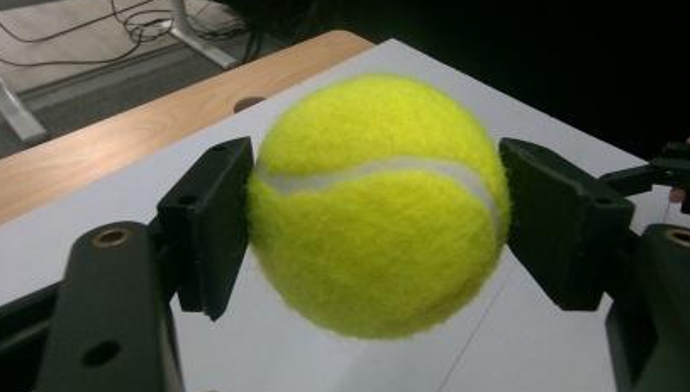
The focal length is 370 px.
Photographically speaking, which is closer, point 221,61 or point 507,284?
point 507,284

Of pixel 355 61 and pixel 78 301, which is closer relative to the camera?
pixel 78 301

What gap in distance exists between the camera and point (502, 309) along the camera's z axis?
269mm

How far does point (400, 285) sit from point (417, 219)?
1.6 cm

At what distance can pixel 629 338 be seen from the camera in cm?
6.9

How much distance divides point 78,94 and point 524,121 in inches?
65.52

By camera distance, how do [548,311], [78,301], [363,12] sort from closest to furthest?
[78,301] → [548,311] → [363,12]

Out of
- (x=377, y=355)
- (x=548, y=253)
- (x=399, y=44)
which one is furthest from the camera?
(x=399, y=44)

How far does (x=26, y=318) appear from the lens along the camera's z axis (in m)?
0.067

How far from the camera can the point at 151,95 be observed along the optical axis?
4.963ft

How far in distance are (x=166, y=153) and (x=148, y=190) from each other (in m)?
0.047

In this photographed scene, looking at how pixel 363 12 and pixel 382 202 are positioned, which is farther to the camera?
pixel 363 12

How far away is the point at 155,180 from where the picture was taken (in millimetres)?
312

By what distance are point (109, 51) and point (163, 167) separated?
5.852 ft

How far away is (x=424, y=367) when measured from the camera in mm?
234

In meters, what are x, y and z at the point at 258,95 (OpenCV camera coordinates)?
(-0.106, -0.123, 0.452)

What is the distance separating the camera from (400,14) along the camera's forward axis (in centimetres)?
123.6

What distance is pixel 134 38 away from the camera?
1.800 metres

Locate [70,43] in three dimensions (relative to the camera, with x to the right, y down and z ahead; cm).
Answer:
(-126.5, -70.4, 170.1)

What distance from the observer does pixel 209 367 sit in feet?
0.714

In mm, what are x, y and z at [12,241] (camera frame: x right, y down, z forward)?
(-232, 32, 259)

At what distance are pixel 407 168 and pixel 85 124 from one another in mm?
1609

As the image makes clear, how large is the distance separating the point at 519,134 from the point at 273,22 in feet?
5.512
